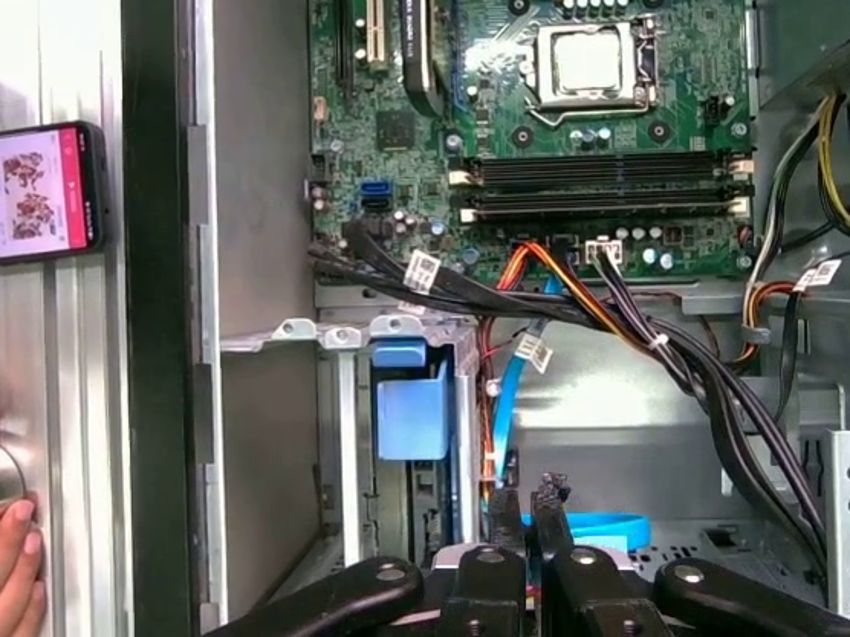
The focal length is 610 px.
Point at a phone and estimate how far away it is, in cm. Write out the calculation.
Position in the image: (52, 208)
Opposite edges: (53, 126), (53, 257)
Apparent span = 257 − 126 = 131 px
True span ≈ 7.8 cm
Depth = focal length × true span / apparent span = 610 × 7.8 / 131 = 36.3 cm
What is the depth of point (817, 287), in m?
0.258
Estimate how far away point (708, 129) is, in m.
0.331
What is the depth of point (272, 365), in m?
0.294
